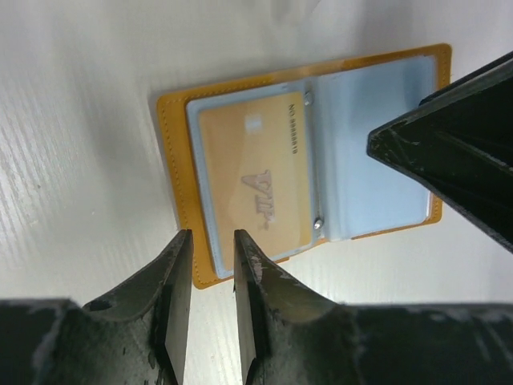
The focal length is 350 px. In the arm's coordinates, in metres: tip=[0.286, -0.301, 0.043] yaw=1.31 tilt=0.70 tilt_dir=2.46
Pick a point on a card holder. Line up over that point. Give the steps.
Card holder: pixel (276, 176)
Spot straight below the gripper: (195, 218)
Offset right in the picture ≈ 0.042 m
Offset up in the picture ≈ 0.020 m
Picture right, in the arm's axes = (cos(yaw), sin(yaw)) = (cos(1.31), sin(1.31)) = (0.258, 0.966)
Picture up, in the arm's axes = (-sin(yaw), cos(yaw)) = (-0.966, 0.258)
Move = offset right · picture right + offset up · picture up = 0.042 · (0.258, 0.966) + 0.020 · (-0.966, 0.258) = (-0.008, 0.046) m
Target = tip + move = (0.286, -0.301) + (-0.008, 0.046) = (0.278, -0.255) m
Length of the move = √((-0.008)² + 0.046²) = 0.047 m
Lined up before moving (within 0.02 m)? 0.047 ≥ 0.02, so no
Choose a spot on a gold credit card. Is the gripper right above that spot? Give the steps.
Gold credit card: pixel (252, 131)
Spot straight below the gripper: (195, 218)
Offset right in the picture ≈ 0.028 m
Offset up in the picture ≈ 0.043 m
Picture right, in the arm's axes = (cos(yaw), sin(yaw)) = (cos(1.31), sin(1.31)) = (0.258, 0.966)
Picture up, in the arm's axes = (-sin(yaw), cos(yaw)) = (-0.966, 0.258)
Move = offset right · picture right + offset up · picture up = 0.028 · (0.258, 0.966) + 0.043 · (-0.966, 0.258) = (-0.034, 0.038) m
Target = tip + move = (0.286, -0.301) + (-0.034, 0.038) = (0.252, -0.263) m
Length of the move = √((-0.034)² + 0.038²) = 0.051 m
Lined up (within 0.02 m)? 0.051 ≥ 0.02, so no
